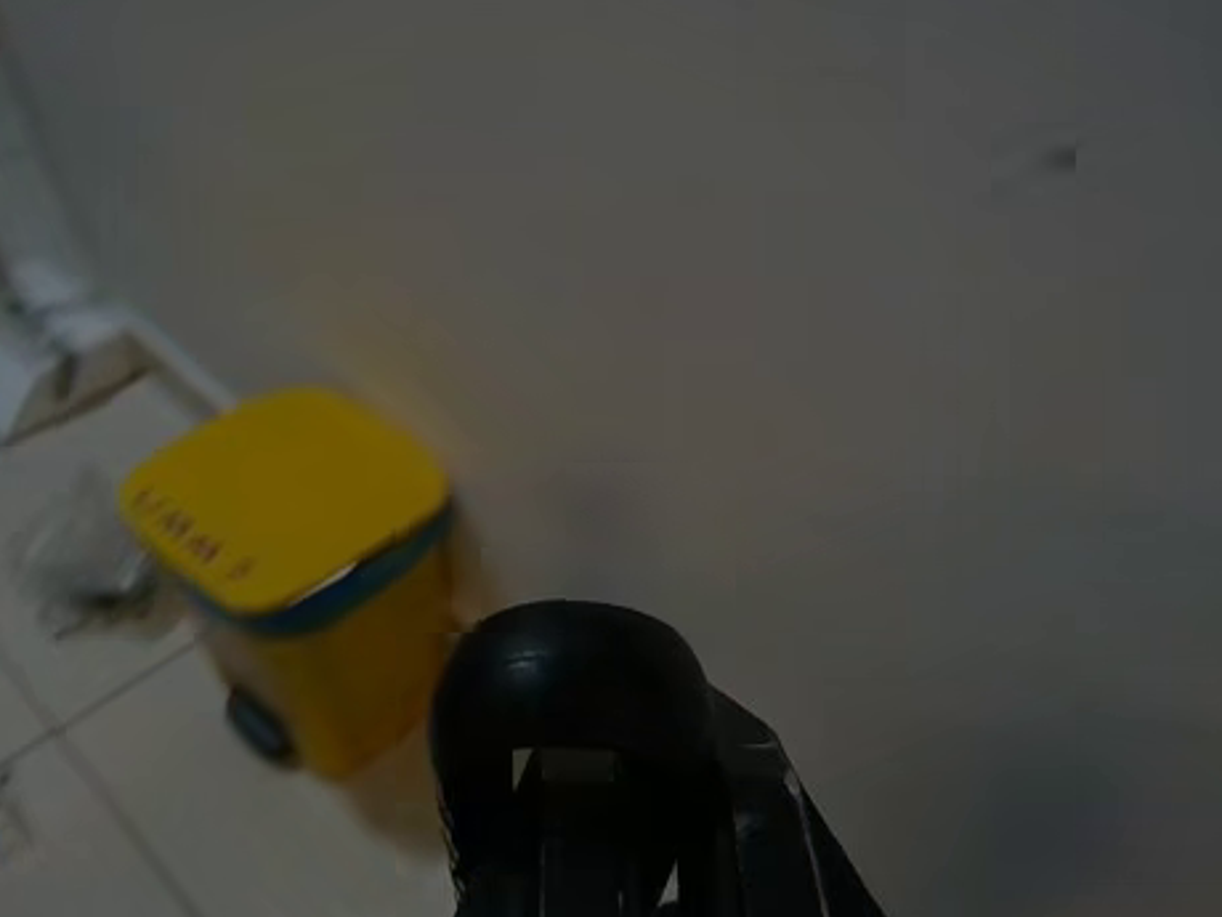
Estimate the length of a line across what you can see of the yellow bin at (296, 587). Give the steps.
Physical span ≈ 21.7 cm
Edge pixels: (207, 634), (447, 508)
Span in pixels = √((447 − 207)² + (634 − 508)²) = 271 px
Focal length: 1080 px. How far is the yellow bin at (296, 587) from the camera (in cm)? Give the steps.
Depth = focal length × physical span / span in pixels = 1080 × 21.7 / 271 = 86.5 cm
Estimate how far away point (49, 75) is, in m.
1.010
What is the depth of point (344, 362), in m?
0.893
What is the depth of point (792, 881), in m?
0.075
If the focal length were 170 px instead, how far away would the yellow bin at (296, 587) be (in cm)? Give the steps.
Depth = focal length × physical span / span in pixels = 170 × 21.7 / 271 = 13.6 cm
